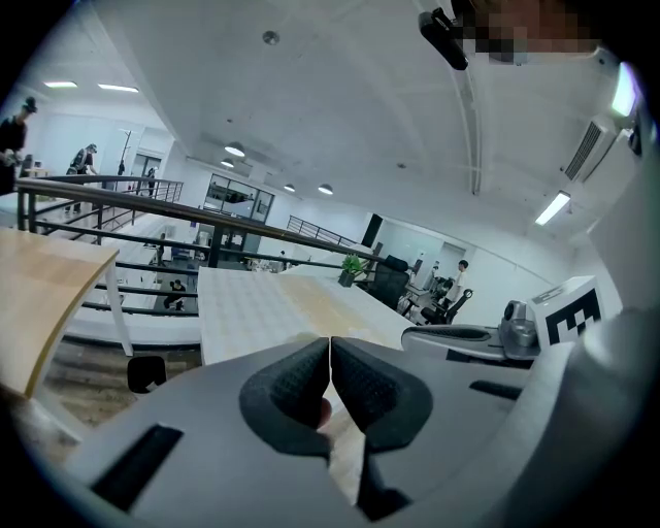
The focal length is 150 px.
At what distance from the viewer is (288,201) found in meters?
6.682

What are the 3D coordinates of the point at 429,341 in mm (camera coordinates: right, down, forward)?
(97, 77, 126)

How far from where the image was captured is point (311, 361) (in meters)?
0.085

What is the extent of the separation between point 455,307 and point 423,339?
328.2 centimetres

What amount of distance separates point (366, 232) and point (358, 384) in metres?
5.772

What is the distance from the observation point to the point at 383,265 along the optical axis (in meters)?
2.204

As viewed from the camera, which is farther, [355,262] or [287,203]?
[287,203]

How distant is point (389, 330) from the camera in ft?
2.787

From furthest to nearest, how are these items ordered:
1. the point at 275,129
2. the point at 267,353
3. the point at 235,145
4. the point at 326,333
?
the point at 275,129 → the point at 235,145 → the point at 326,333 → the point at 267,353

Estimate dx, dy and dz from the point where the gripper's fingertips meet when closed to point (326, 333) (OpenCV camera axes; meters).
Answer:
(-0.020, 0.254, 0.523)

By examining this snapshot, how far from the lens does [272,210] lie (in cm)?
657.0

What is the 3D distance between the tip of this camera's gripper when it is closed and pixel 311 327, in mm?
581

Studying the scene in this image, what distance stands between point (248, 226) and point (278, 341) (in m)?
0.797

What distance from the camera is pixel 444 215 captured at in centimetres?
352.6

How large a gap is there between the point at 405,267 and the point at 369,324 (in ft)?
5.260

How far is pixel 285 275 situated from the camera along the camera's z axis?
104.6 centimetres

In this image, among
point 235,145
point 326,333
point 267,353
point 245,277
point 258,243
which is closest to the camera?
point 267,353

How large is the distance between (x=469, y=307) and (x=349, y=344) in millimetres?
5178

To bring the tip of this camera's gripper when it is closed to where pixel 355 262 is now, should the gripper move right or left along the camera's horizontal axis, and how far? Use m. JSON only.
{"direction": "right", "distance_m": 0.194}

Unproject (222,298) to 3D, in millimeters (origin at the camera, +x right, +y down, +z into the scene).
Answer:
(-438, 150, 559)

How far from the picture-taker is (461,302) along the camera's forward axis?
91.39 inches

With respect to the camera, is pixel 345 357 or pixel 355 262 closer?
pixel 345 357

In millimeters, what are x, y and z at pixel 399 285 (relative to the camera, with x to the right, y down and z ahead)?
(1023, 336, 2138)

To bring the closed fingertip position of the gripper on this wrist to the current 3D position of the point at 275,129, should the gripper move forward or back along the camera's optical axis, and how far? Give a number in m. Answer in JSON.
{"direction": "forward", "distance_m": 3.194}

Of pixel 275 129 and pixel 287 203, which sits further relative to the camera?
pixel 287 203

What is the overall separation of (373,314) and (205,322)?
3.042ft

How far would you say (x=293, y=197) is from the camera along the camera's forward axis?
670.9 centimetres
